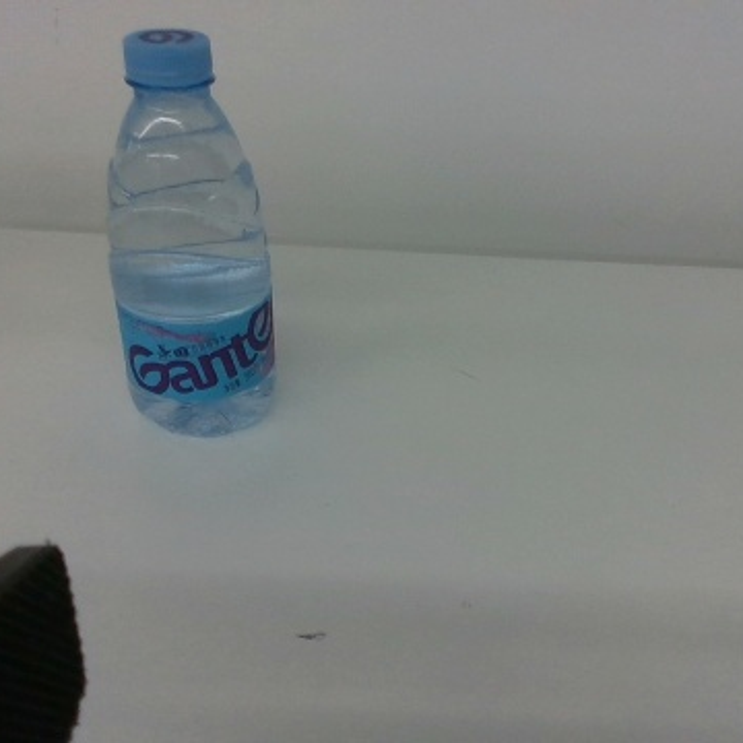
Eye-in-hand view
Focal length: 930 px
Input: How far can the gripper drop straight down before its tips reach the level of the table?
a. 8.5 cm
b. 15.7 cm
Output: b
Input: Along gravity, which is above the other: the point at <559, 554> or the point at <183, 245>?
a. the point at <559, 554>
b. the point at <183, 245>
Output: b
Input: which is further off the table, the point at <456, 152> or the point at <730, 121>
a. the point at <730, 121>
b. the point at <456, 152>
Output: a
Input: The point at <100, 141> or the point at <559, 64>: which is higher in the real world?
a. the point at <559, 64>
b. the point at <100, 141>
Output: a
